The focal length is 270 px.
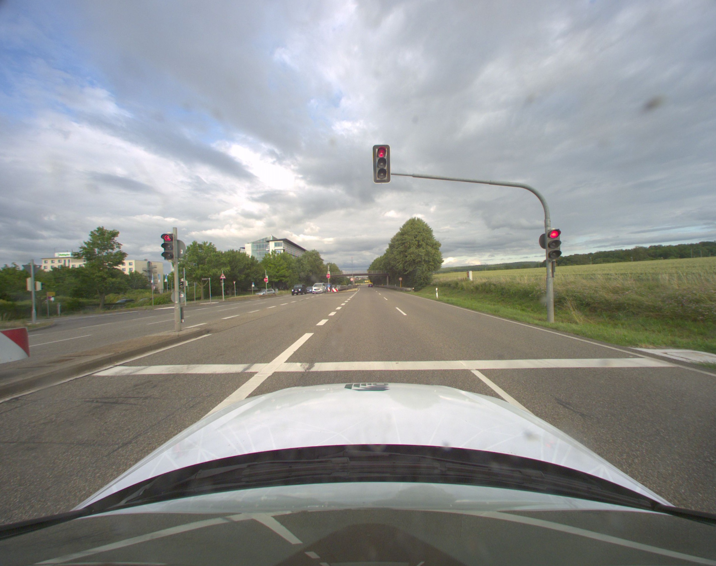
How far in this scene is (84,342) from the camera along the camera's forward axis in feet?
28.3

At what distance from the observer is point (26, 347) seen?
448 cm

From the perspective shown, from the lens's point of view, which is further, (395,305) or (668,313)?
(395,305)

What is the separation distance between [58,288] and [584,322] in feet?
209

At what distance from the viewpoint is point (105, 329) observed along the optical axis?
39.9 ft

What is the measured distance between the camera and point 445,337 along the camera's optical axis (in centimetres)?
727

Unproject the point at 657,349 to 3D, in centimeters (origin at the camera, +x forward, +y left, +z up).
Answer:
(595, -653, -149)

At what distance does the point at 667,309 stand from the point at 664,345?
4152 millimetres

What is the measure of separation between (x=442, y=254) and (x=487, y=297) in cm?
2615

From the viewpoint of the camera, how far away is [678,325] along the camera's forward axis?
835 cm

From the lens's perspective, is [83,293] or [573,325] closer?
[573,325]

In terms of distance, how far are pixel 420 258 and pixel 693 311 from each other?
3763cm

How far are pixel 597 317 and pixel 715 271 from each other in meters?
8.95

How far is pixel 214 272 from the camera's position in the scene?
47556 millimetres

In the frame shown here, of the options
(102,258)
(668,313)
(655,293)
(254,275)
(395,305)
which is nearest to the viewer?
(668,313)

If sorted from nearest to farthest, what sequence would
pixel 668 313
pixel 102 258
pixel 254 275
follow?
1. pixel 668 313
2. pixel 102 258
3. pixel 254 275

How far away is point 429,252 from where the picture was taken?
1819 inches

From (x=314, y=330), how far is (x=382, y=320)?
3.00 meters

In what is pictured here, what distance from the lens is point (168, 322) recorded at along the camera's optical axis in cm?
1340

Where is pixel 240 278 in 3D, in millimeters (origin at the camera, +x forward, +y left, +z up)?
(55994, 25655, 484)

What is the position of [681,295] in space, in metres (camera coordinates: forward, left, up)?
(9.05, -10.77, -0.47)

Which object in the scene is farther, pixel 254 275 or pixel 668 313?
pixel 254 275

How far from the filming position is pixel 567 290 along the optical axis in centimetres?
1348
